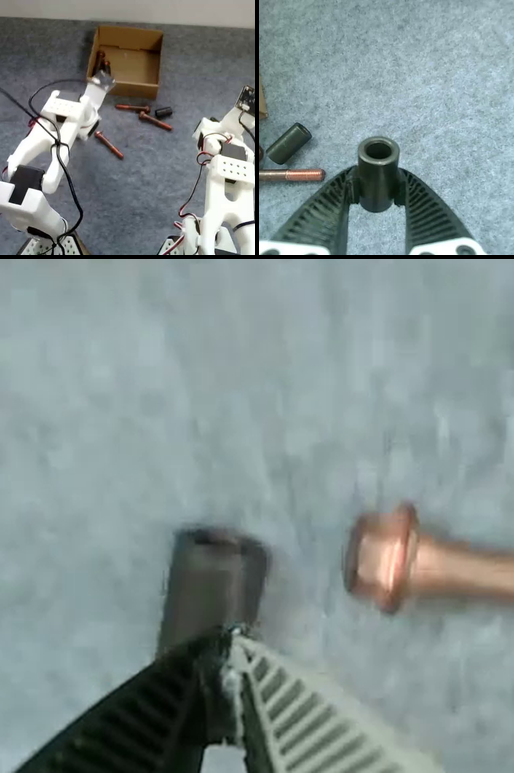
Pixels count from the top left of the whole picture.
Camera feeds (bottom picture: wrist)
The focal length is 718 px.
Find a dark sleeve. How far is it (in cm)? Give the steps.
Position in the image: (217, 580)
Endpoints: (167, 588), (259, 605)
Span in pixels = sqrt((259 - 167)^2 + (605 - 588)^2) = 94 px
Physical span ≈ 1.8 cm
Depth = focal length * physical span / span in pixels = 718 * 1.8 / 94 = 13.7 cm
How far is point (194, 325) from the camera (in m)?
0.129
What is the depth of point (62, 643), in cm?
15.1
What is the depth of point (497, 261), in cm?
12.1
